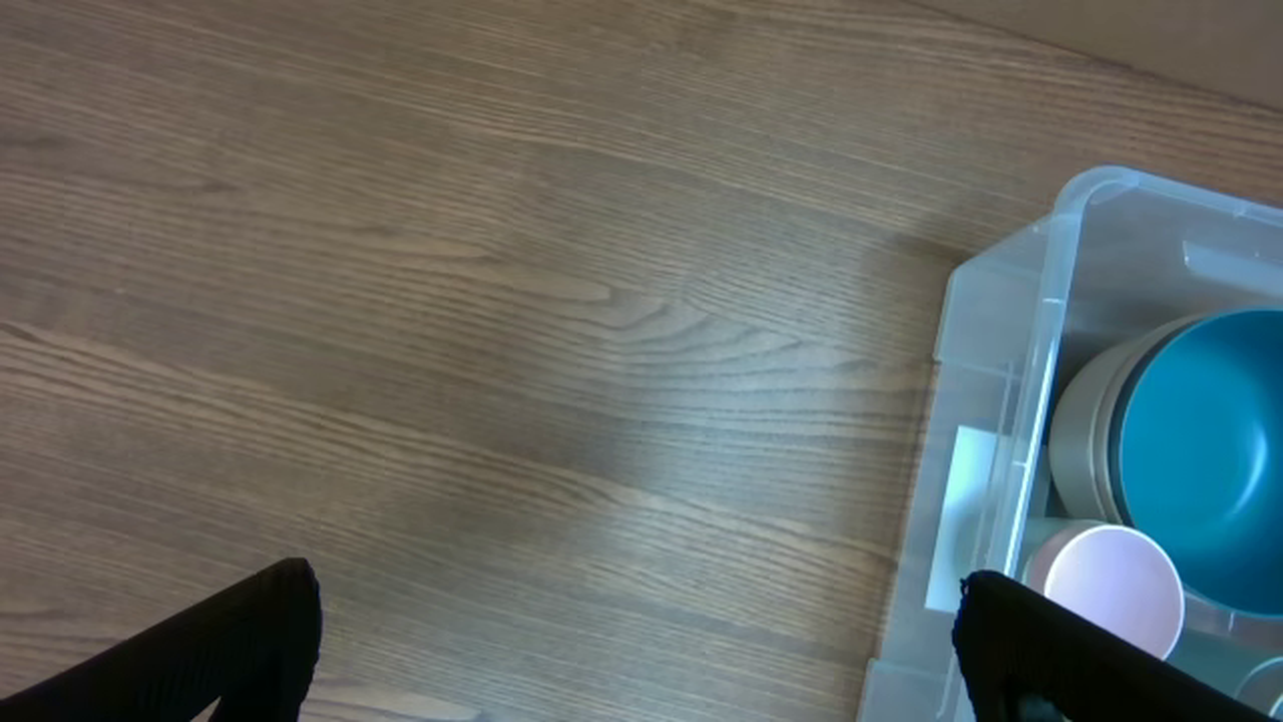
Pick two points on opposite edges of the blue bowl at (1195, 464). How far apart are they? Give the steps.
True size ~ 15.9 cm
Edge pixels: (1196, 323), (1196, 590)
Apparent size = 590 - 323 = 267 px
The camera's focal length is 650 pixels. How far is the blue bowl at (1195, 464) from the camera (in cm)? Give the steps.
Depth = focal length * true size / apparent size = 650 * 15.9 / 267 = 38.7 cm
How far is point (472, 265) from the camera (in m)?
0.430
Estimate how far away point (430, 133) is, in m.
0.433
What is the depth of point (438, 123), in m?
0.434
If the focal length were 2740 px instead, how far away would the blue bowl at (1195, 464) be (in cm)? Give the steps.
Depth = focal length * true size / apparent size = 2740 * 15.9 / 267 = 163.2 cm
